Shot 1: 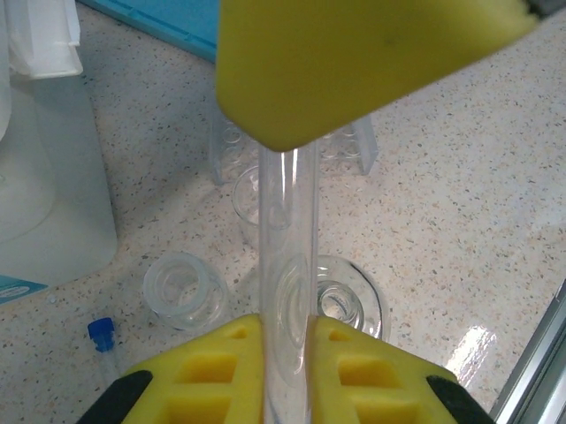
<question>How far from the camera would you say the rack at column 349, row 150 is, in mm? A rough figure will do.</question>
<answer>307 millimetres</answer>
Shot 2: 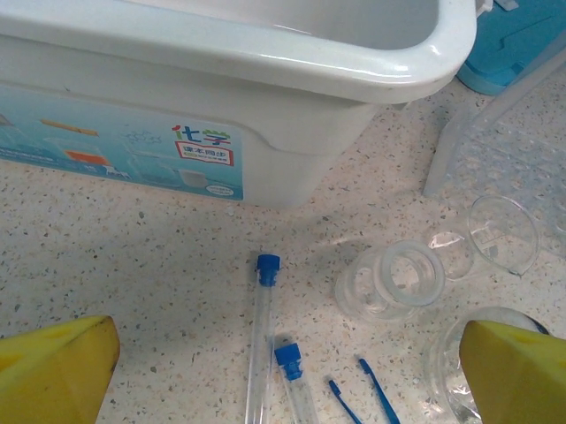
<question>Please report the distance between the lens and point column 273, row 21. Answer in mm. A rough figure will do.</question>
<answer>316 millimetres</answer>
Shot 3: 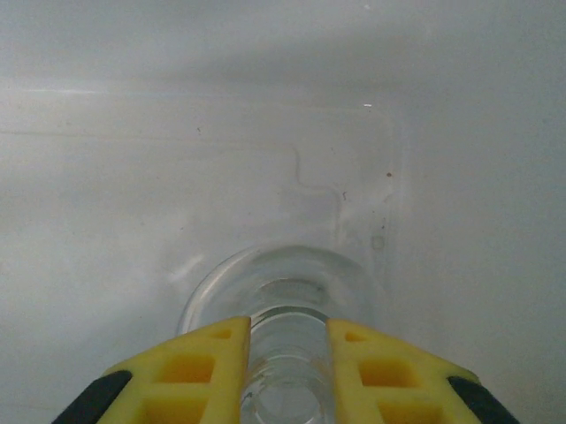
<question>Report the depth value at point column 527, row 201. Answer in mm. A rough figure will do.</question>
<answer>158 millimetres</answer>
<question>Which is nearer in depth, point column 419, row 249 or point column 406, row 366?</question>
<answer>point column 406, row 366</answer>
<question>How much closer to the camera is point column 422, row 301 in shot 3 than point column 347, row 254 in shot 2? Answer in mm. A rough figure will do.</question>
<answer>95 millimetres</answer>
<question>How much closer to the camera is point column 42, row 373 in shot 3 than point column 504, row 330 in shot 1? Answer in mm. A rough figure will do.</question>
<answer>78 millimetres</answer>
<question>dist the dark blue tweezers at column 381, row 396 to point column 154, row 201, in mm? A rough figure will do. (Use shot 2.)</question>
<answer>205 millimetres</answer>
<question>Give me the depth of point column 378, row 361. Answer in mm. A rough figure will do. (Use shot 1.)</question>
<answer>69 millimetres</answer>
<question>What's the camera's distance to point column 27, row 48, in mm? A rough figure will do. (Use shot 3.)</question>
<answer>170 millimetres</answer>
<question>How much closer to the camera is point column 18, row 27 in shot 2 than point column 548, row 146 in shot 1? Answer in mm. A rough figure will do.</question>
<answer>220 millimetres</answer>
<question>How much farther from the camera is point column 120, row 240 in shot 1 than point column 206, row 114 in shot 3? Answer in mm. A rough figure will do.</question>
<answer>109 millimetres</answer>
